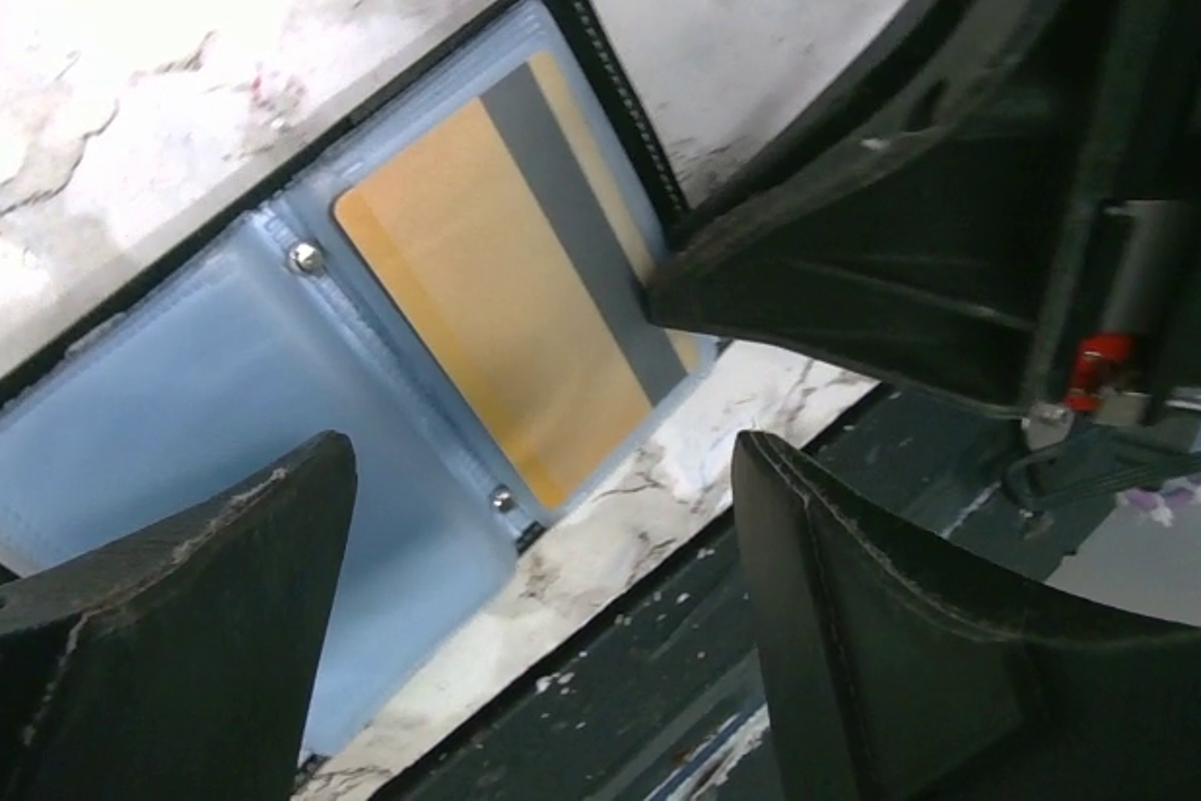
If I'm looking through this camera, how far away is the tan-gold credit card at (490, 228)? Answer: The tan-gold credit card at (490, 228) sits 16.9 cm from the camera.
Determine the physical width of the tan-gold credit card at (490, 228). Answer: The estimated width of the tan-gold credit card at (490, 228) is 5.3 cm.
